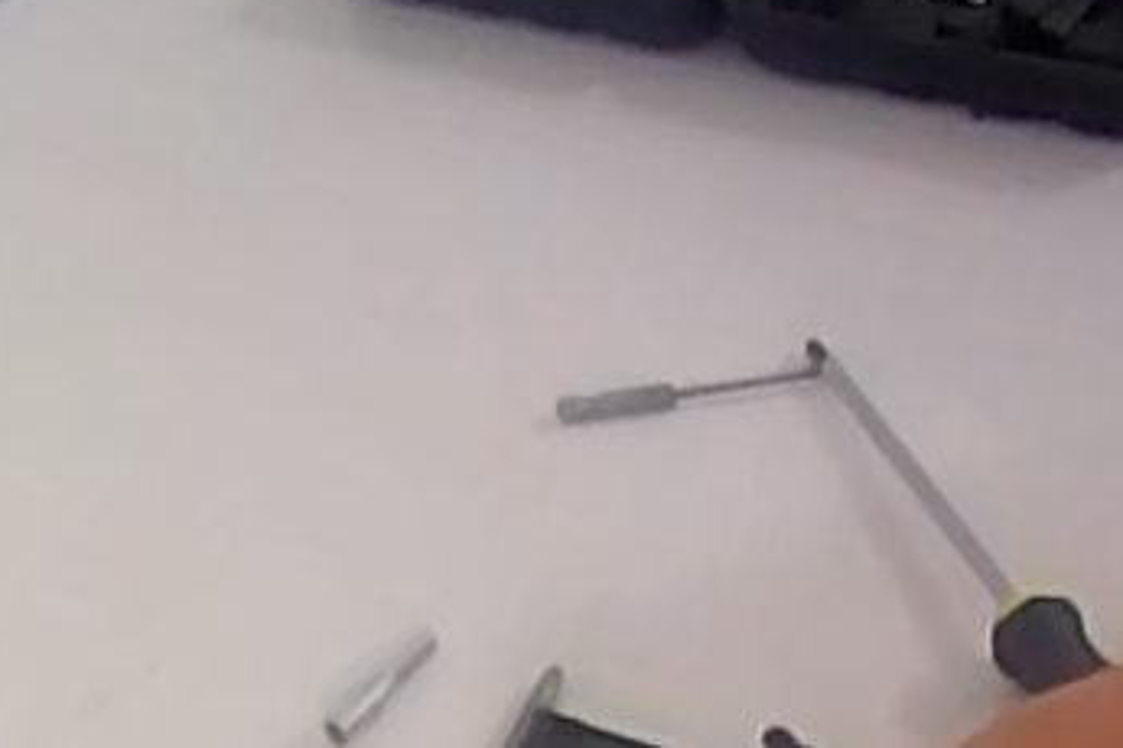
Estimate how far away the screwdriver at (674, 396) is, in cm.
55.9
